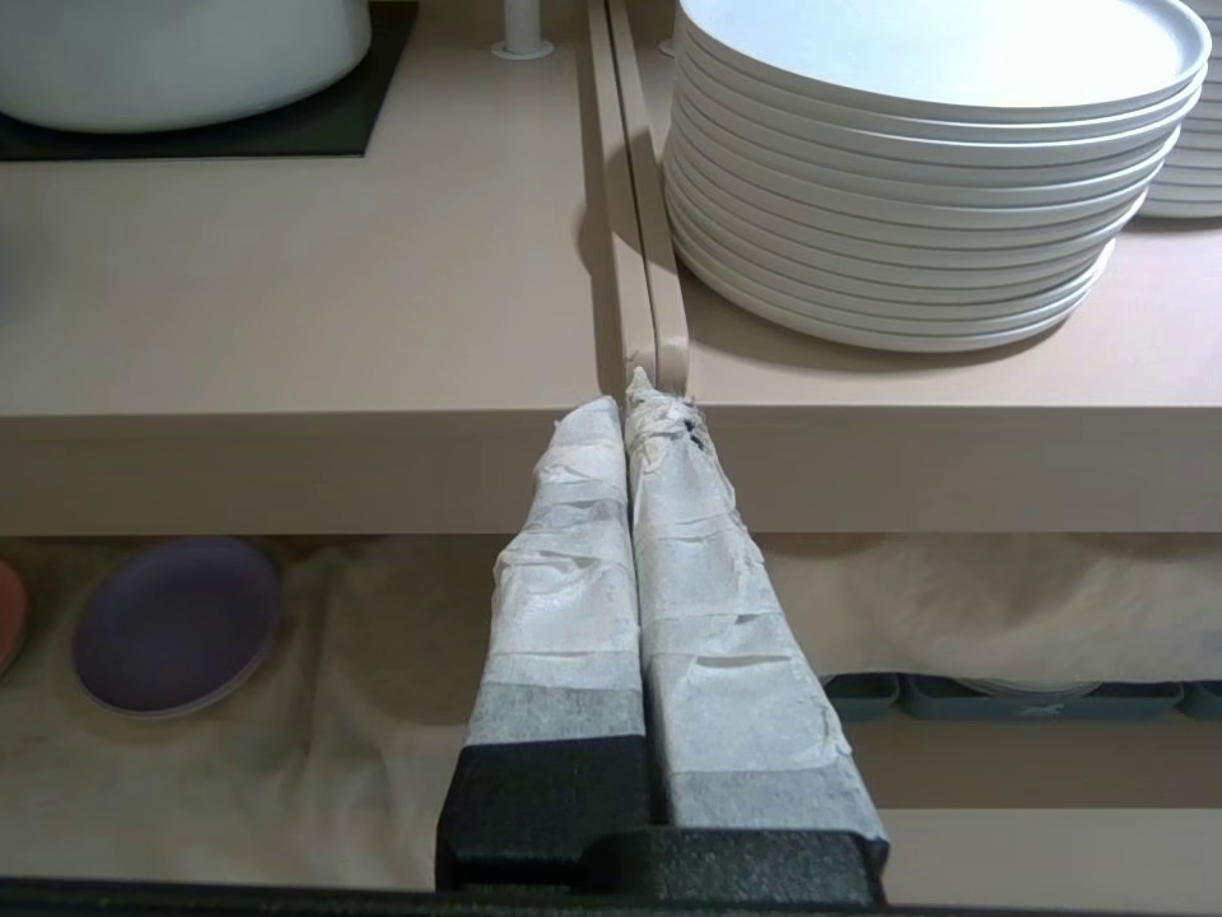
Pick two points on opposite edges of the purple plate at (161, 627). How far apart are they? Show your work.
Physical size ≈ 18.5 cm
Edges: (78, 627), (276, 627)
Apparent size = 276 − 78 = 198 px
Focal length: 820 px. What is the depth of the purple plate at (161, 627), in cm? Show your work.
Distance = focal length × physical size ÷ apparent size = 820 × 18.5 ÷ 198 = 76.6 cm
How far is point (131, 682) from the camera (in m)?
0.720
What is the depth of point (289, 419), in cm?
37.4
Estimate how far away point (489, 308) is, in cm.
42.6
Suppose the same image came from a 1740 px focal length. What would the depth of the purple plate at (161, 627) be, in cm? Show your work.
Distance = focal length × physical size ÷ apparent size = 1740 × 18.5 ÷ 198 = 162.6 cm
